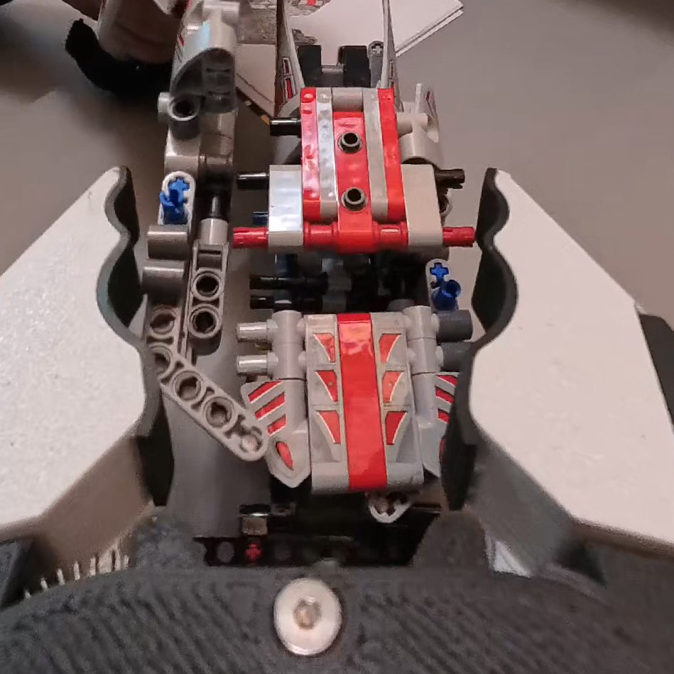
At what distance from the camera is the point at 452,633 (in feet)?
0.183

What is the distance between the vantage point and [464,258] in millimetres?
228

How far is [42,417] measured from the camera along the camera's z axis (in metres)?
0.073

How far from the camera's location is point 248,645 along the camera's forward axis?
0.054 metres

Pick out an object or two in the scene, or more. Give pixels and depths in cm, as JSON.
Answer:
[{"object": "curved grey panel", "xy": [209, 52], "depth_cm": 11.2}]

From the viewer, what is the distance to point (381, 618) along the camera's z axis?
2.22 inches

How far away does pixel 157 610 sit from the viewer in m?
0.056

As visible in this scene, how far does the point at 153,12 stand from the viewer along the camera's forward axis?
19.7 centimetres
